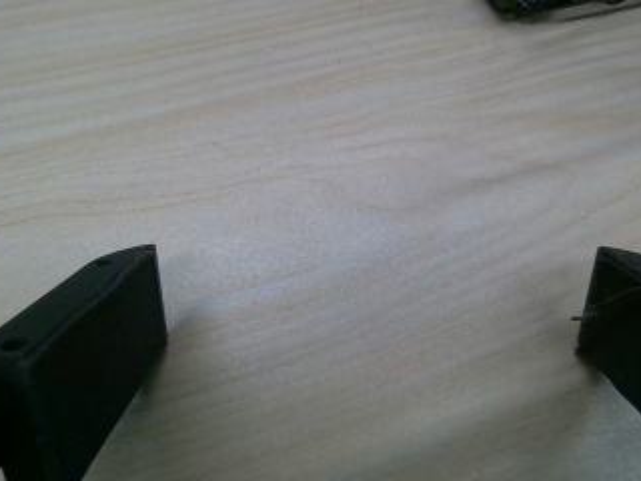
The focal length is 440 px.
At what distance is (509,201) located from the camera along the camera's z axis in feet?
0.376

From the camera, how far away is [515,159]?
12.1 cm

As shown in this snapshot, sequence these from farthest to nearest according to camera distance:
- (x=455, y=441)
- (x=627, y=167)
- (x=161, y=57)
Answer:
(x=161, y=57), (x=627, y=167), (x=455, y=441)

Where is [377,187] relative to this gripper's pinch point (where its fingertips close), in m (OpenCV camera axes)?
(0.003, -0.022, 0.004)

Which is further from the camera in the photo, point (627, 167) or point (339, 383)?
point (627, 167)

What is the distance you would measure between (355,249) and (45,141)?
0.096 metres

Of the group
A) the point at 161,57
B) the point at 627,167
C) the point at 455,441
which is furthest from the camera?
the point at 161,57

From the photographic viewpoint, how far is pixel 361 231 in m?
0.112

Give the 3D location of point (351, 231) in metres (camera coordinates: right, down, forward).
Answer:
(0.008, -0.002, 0.112)

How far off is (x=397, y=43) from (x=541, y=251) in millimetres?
81

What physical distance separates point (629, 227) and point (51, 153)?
0.160 meters

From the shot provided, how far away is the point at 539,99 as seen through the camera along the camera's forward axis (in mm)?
130

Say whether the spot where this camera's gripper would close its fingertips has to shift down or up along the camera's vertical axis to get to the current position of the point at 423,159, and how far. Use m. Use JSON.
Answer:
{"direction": "up", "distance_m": 0.030}

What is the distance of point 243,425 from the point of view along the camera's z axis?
3.65 inches

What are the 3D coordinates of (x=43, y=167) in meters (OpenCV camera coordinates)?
(-0.078, -0.021, 0.124)

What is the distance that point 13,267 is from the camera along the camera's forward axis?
0.110 meters

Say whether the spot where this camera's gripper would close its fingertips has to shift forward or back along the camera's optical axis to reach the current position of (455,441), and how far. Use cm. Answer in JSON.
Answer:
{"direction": "back", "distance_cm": 2.3}

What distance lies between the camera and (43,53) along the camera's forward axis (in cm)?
14.4

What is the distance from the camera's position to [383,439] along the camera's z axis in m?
0.091

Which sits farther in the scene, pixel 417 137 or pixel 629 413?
pixel 417 137

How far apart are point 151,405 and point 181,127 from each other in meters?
0.077

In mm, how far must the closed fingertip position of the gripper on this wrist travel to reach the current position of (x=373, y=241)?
8

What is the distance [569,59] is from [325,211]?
0.317ft

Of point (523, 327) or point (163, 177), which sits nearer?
point (523, 327)

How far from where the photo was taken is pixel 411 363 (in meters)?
0.097

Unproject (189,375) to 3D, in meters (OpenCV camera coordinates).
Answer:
(-0.029, 0.030, 0.098)

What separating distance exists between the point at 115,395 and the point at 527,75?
14.0 centimetres
